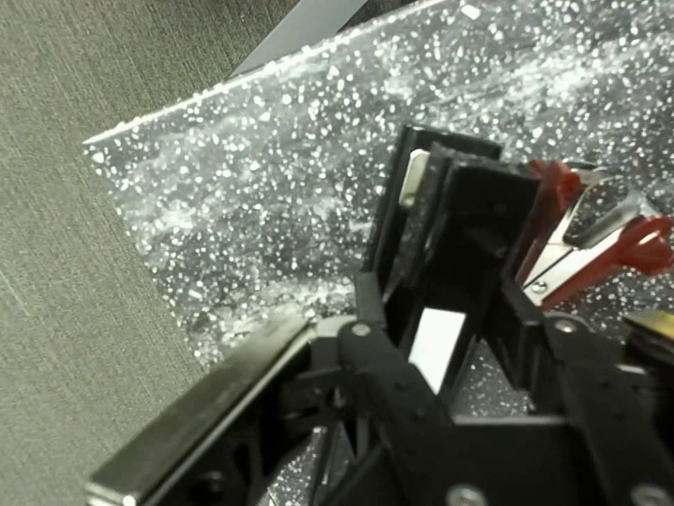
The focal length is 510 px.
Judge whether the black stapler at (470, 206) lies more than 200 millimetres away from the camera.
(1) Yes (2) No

(2)

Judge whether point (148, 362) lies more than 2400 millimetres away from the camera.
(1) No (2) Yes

(1)

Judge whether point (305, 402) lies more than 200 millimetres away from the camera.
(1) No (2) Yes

(1)

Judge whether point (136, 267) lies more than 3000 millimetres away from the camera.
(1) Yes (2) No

(2)

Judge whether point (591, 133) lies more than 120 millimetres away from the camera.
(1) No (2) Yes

(2)

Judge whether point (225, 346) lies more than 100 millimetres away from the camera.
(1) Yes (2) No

(1)

